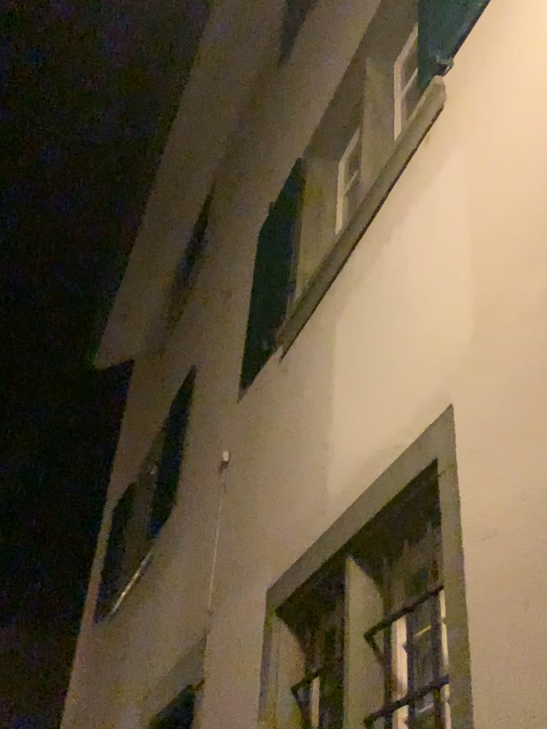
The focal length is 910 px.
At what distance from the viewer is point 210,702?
180 inches

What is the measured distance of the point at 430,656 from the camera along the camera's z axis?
2.75 metres

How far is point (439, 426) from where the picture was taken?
2.93 meters

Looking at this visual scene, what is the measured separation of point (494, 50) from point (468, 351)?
3.82 feet

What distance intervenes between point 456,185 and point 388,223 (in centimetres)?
65

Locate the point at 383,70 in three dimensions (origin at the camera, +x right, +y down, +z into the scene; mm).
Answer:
(608, -1610, 4949)

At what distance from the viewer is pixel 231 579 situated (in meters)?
4.87

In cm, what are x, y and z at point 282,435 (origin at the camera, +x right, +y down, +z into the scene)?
(5, 37, 471)

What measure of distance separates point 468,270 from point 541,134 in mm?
496

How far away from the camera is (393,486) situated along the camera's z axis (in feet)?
10.4

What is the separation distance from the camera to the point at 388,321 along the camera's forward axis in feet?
11.8

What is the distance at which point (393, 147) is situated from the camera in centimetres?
407

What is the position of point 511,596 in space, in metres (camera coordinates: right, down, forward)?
(0.59, 0.58, 2.26)

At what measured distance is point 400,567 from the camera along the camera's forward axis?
311cm

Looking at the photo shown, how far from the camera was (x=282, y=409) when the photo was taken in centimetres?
481
